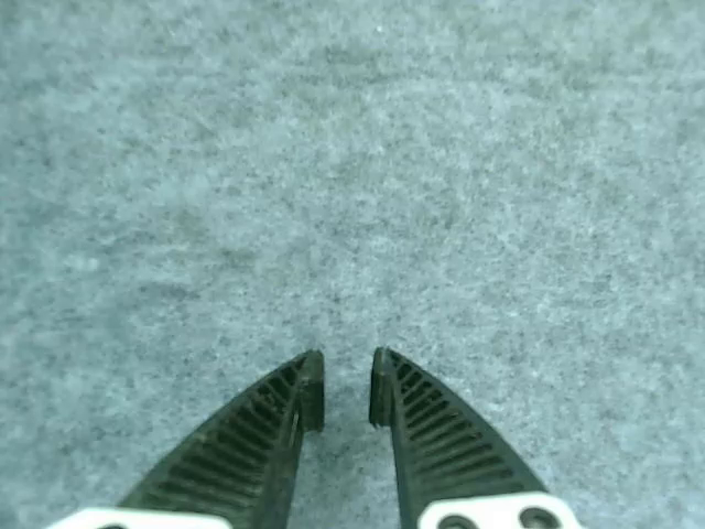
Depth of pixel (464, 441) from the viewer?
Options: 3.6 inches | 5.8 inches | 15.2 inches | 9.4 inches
3.6 inches
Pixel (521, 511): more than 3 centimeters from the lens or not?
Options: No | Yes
Yes
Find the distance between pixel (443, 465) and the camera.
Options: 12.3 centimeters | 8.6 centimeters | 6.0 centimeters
8.6 centimeters
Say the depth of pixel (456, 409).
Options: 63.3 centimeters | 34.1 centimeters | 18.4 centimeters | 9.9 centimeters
9.9 centimeters
